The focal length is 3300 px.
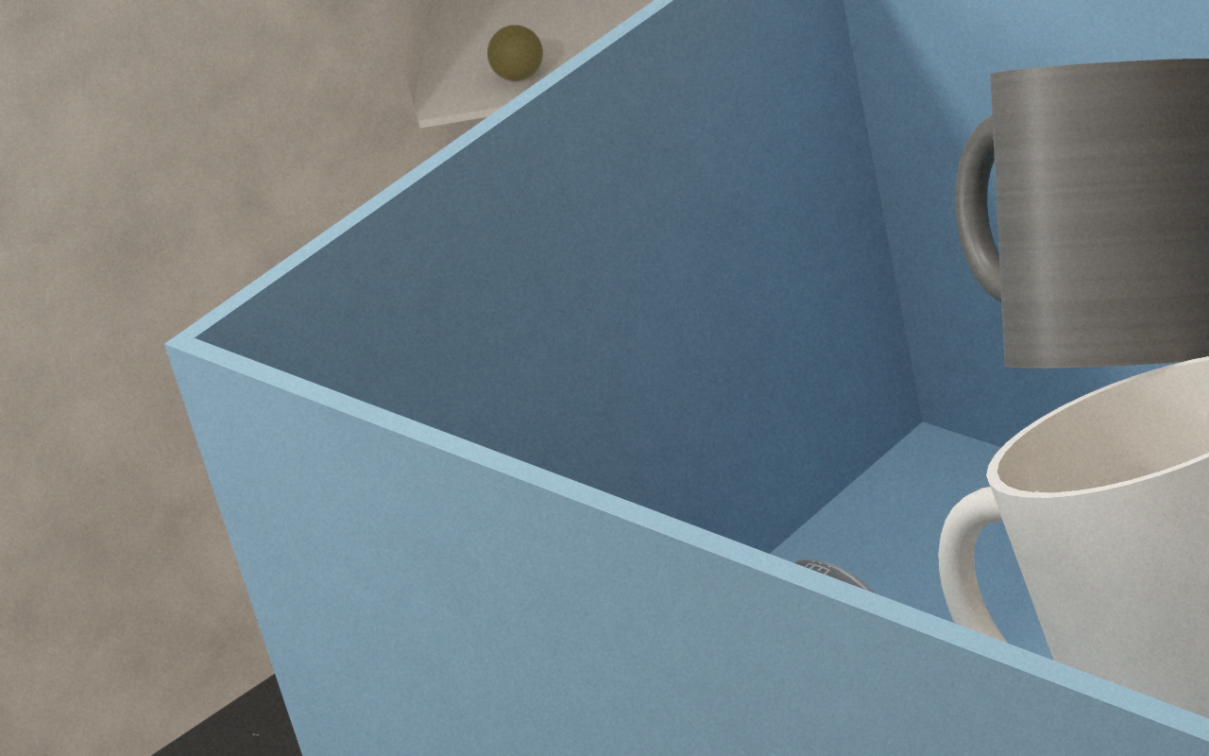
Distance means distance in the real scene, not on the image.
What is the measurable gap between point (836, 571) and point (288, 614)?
0.188 m

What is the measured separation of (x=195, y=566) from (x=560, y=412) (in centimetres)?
54.7

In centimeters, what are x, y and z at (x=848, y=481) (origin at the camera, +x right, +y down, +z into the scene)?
(8.8, 3.7, 119.5)

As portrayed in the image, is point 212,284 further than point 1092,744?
Yes

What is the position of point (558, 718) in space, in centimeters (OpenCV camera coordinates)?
(-1.3, 9.4, 90.8)

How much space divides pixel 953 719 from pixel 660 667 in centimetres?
10.4

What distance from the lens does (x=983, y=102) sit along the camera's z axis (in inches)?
43.42

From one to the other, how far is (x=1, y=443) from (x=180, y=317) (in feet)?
0.341

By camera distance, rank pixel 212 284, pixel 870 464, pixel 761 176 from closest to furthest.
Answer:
pixel 761 176 → pixel 870 464 → pixel 212 284

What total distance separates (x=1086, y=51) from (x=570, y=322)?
7.34 inches

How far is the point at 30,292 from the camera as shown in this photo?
147.2 centimetres

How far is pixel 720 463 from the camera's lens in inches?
44.81

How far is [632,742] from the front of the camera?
2.911 feet

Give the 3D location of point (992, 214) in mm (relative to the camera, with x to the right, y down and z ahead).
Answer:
(133, -56, 1130)

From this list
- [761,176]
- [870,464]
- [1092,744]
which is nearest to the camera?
[1092,744]

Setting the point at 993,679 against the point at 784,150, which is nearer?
the point at 993,679

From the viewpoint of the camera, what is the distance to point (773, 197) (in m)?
1.123

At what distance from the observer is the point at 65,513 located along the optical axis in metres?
1.522

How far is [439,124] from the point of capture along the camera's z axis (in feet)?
8.249

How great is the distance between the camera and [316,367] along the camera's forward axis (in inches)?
38.82

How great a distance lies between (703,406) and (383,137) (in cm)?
48.6

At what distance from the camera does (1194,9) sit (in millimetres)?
1015
